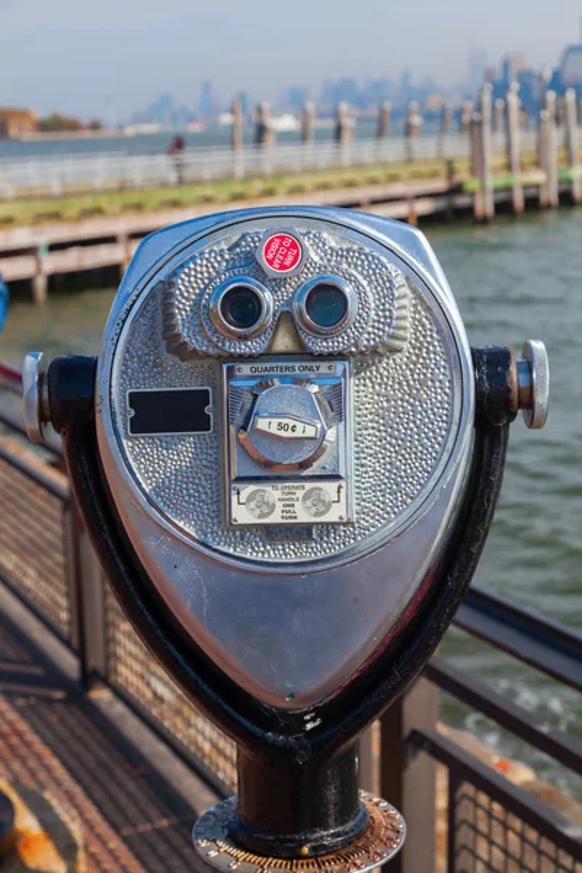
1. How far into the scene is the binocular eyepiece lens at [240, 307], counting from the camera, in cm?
around 147.6 centimeters
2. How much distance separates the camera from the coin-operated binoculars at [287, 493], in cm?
around 146.5 centimeters
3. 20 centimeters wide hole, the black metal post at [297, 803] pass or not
yes
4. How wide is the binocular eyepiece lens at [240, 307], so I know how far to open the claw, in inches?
around 1.9 inches
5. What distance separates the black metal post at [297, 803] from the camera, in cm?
around 155.0 centimeters
